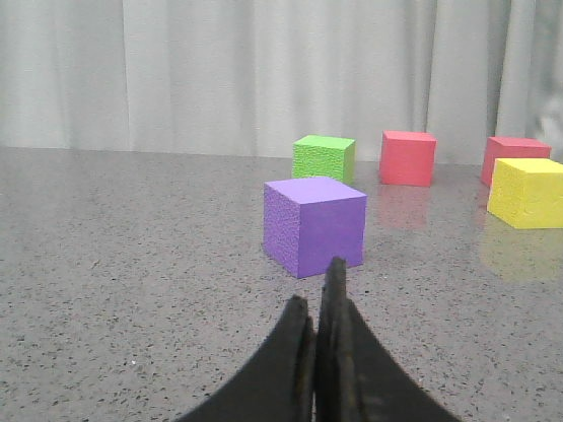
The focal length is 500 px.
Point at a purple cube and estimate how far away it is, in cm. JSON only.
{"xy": [314, 215], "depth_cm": 36.0}
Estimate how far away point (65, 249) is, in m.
0.398
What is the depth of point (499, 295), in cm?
36.4
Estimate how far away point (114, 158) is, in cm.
68.6
